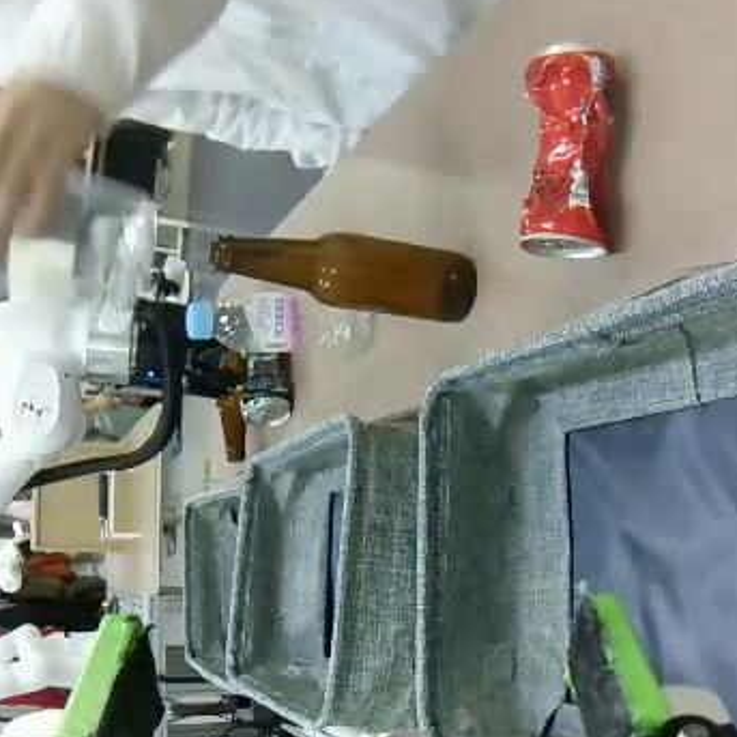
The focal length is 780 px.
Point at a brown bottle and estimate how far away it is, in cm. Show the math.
Location: (355, 271)
Endpoints: (338, 307), (348, 234)
Apparent size = √((348 − 338)² + (307 − 234)²) = 74 px
Real size ≈ 5.1 cm
Depth = focal length × real size / apparent size = 780 × 5.1 / 74 = 53.8 cm
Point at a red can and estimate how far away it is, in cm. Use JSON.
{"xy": [570, 78], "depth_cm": 41.2}
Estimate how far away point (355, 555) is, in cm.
49.6
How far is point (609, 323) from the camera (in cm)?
31.6
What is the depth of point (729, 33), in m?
0.341
